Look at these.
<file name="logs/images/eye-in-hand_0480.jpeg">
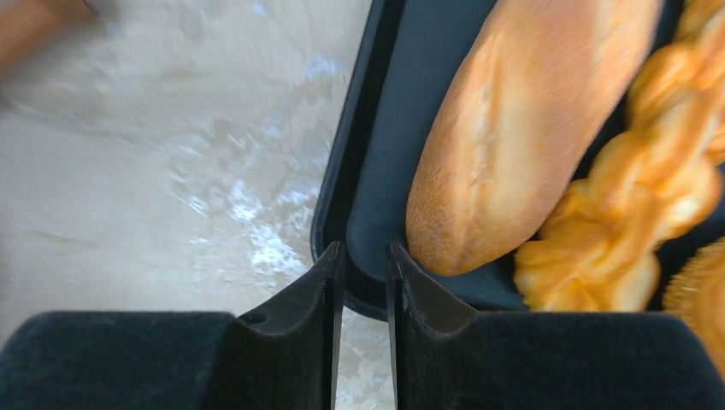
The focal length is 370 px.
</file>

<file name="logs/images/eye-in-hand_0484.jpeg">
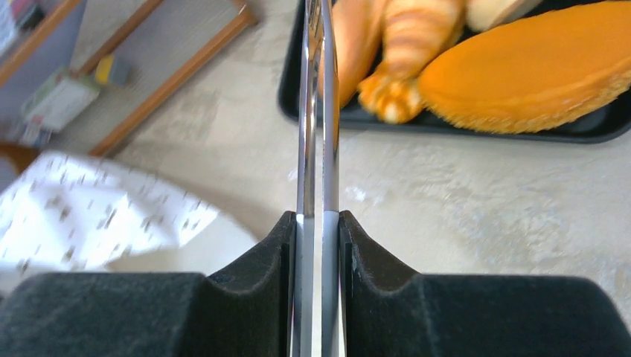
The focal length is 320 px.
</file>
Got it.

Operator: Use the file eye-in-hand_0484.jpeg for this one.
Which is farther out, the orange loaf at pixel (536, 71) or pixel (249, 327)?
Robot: The orange loaf at pixel (536, 71).
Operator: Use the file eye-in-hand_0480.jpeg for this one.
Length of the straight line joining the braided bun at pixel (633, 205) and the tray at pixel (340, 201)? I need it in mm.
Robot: 137 millimeters.
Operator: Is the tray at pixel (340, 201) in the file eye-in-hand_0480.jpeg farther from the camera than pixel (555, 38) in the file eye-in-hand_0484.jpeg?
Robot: No.
